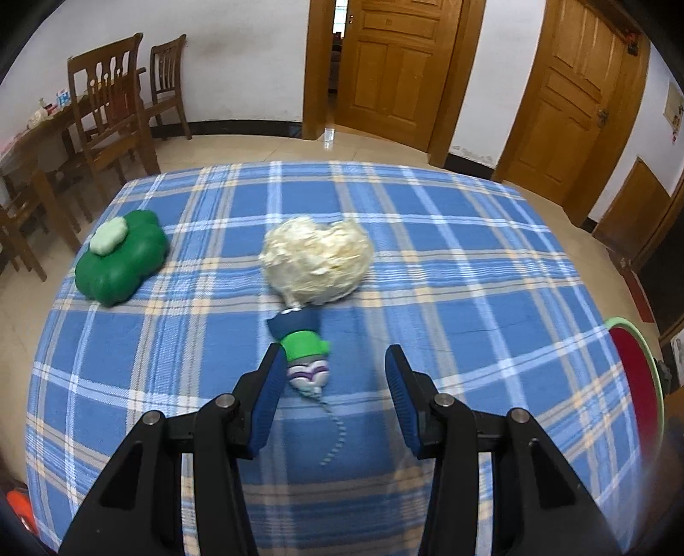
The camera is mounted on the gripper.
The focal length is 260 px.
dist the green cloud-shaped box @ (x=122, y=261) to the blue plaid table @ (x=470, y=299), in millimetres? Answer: 262
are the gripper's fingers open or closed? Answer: they're open, with a gap between them.
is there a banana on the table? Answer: no, there's no banana on the table.
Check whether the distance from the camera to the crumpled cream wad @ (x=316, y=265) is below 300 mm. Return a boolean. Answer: True
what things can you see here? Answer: there's a table with a blue plaid cover, a green lobed object with a pale top, a crumpled cream wad, a small green, white and navy item with a beaded tail, black gripper fingers, wooden chairs and wooden doors.
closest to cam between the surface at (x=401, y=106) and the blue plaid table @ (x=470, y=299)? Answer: blue plaid table @ (x=470, y=299)
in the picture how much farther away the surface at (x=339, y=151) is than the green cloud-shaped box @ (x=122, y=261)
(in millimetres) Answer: 1393
